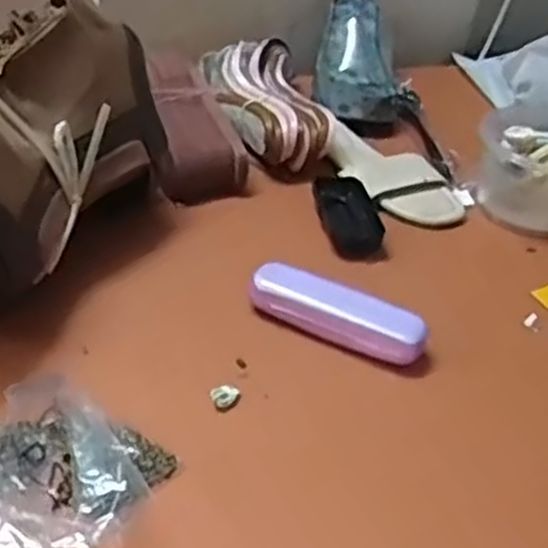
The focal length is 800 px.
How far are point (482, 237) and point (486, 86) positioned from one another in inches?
11.81

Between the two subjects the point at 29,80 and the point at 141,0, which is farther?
the point at 141,0

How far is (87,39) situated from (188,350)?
26.5 cm

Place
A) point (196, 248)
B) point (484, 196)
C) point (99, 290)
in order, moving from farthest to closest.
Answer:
point (484, 196)
point (196, 248)
point (99, 290)

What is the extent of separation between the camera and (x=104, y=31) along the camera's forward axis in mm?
649

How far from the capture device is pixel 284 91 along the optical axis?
0.896 metres

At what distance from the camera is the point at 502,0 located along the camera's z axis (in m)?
1.076

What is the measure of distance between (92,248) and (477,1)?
2.146 ft

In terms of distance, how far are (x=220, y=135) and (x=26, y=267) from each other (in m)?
0.299

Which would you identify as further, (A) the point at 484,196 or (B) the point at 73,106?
(A) the point at 484,196

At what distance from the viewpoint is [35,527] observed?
474 mm

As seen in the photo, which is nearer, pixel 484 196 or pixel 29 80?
pixel 29 80

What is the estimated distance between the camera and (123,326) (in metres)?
0.639

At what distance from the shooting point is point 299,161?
2.736 ft

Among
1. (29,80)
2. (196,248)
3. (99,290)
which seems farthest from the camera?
(196,248)

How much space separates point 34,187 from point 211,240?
0.691ft

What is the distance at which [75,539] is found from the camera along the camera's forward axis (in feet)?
1.514

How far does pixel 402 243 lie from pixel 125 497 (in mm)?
370

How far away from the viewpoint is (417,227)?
774 mm

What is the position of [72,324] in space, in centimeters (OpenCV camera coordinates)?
(-16.5, 4.1, 63.3)

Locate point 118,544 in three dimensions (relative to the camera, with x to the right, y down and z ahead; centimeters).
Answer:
(-9.4, 16.4, 47.3)

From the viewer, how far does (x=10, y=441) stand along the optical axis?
20.55 inches

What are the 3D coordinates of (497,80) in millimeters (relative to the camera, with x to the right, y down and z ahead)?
(258, -227, 971)
